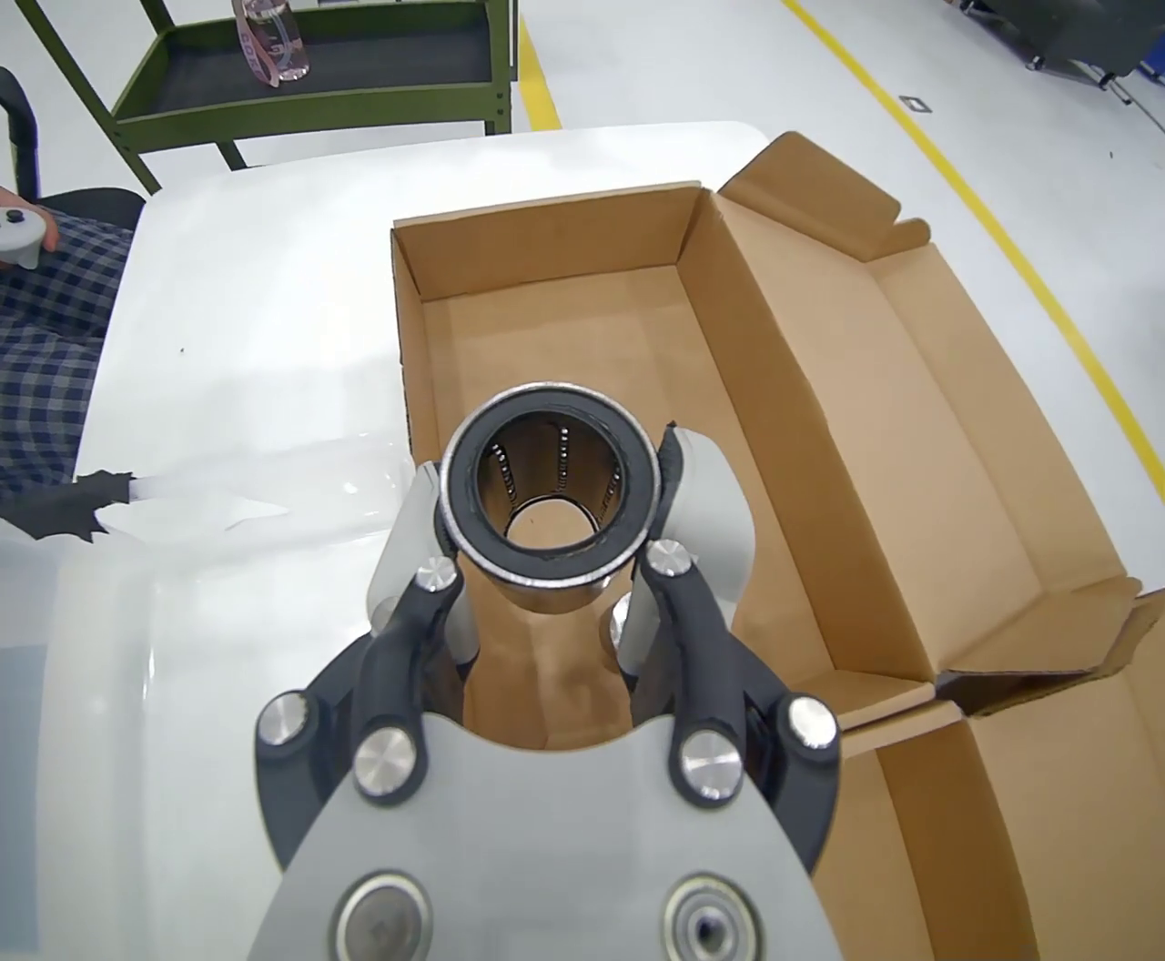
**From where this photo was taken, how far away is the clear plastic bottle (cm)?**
66.8cm

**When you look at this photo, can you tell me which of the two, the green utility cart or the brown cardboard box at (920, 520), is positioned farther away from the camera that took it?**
The green utility cart

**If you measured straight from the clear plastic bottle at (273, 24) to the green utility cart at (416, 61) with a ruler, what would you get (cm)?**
24.0cm

